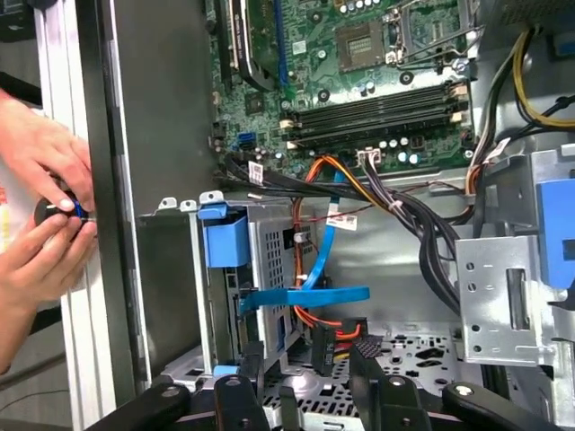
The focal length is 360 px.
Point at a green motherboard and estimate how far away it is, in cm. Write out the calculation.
Pixel: (366, 75)
Edge pixels: (213, 88), (466, 88)
Apparent span = 466 - 213 = 253 px
Physical span ≈ 24.3 cm
Depth = focal length * physical span / apparent span = 360 * 24.3 / 253 = 34.6 cm
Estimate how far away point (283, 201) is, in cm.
30.2
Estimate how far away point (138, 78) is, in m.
0.26
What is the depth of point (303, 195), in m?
0.29
